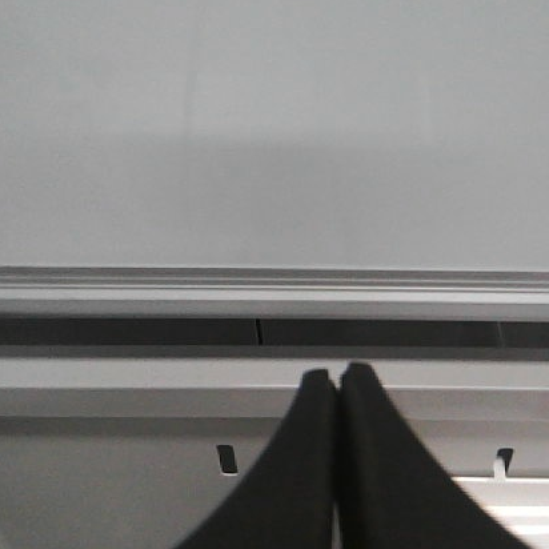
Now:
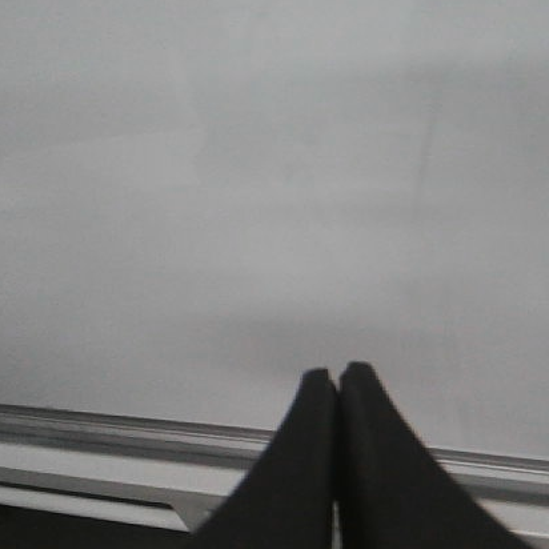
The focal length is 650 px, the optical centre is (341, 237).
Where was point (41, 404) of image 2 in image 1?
out of view
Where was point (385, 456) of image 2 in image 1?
on the gripper
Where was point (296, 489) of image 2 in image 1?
on the gripper
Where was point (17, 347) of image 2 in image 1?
out of view
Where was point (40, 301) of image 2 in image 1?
out of view
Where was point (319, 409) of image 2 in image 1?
on the gripper
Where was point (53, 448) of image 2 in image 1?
out of view
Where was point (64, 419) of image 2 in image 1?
out of view
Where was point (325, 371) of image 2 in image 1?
on the gripper
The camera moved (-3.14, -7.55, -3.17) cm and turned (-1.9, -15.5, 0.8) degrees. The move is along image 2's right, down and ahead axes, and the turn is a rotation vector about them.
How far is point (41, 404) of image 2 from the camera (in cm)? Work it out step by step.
Same point in image 1: out of view, so can't triangulate
Estimated depth ≈ 30.8 cm
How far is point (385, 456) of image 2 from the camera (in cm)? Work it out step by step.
Same point in image 1: it moves with the camera, so can't triangulate
Estimated depth ≈ 8.3 cm
